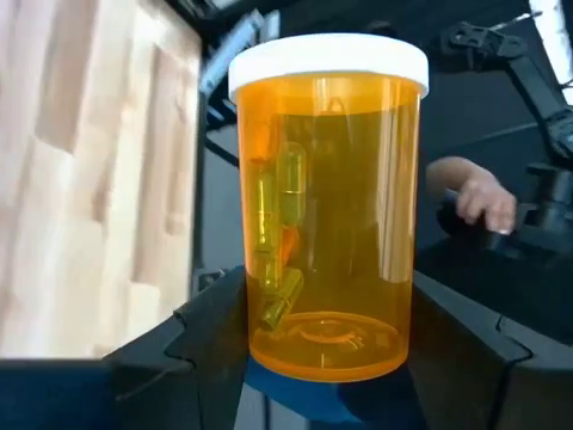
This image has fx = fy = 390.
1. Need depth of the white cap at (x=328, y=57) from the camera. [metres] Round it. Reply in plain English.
The depth is 0.08 meters.
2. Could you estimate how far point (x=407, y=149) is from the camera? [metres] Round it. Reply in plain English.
That's 0.09 meters.
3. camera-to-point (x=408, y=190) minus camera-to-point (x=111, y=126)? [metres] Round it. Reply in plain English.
Approximately -0.37 meters.
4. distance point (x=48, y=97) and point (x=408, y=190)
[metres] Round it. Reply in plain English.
I'd say 0.42 meters.
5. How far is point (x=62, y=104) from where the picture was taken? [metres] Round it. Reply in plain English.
Depth: 0.41 meters.
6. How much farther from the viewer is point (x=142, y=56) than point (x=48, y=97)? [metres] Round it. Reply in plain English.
My estimate is 0.13 meters.
